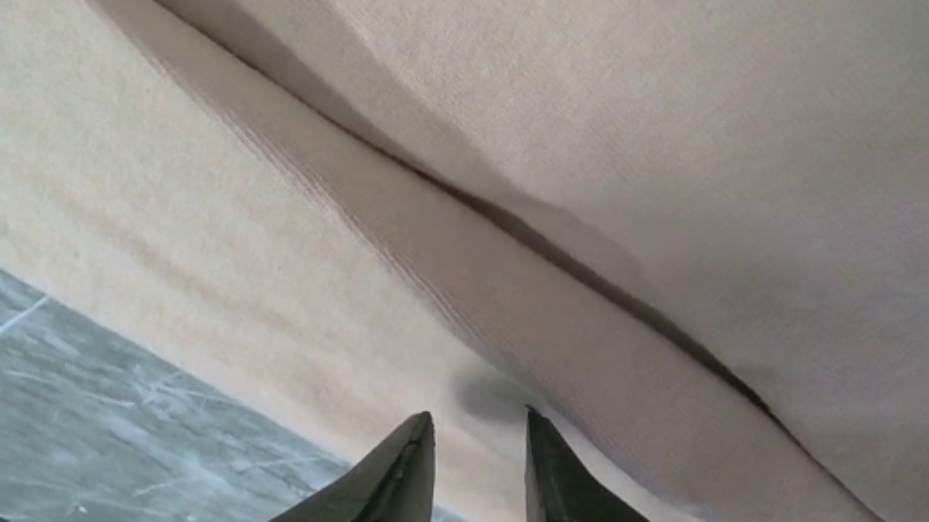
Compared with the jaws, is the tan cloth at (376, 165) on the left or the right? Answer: left
